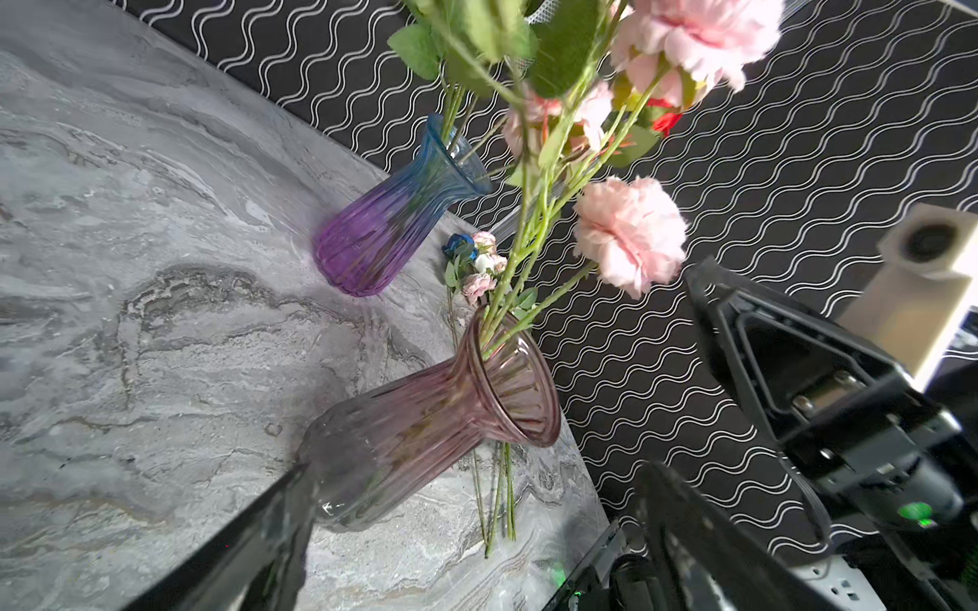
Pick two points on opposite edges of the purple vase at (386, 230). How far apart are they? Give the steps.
Actual size ≈ 22.8 cm
Edge pixels: (335, 286), (468, 143)
Size in the image = sqrt((468 - 335)^2 + (286 - 143)^2) = 195 px
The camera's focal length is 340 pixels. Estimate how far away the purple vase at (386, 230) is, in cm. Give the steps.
Distance from the camera = focal length * actual size / size in the image = 340 * 22.8 / 195 = 39.8 cm
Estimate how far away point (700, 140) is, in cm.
75.7
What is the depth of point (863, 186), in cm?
57.7
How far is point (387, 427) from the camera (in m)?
0.251
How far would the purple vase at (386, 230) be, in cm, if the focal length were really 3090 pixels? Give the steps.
Distance from the camera = focal length * actual size / size in the image = 3090 * 22.8 / 195 = 361.3 cm
